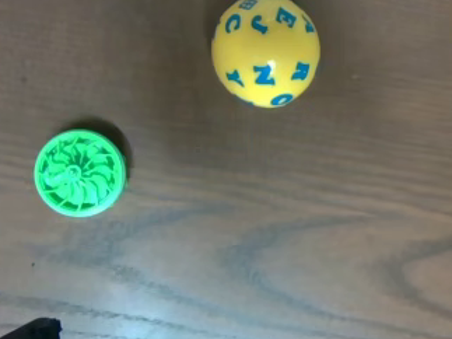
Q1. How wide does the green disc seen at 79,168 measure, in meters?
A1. 0.052 m

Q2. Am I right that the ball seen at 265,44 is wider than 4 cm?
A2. yes

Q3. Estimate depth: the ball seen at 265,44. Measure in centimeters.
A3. 24.7 cm from the camera.

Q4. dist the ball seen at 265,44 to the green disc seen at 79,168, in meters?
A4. Straight line: 0.130 m.

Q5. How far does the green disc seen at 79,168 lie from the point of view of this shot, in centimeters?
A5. Looks like 26.6 cm.

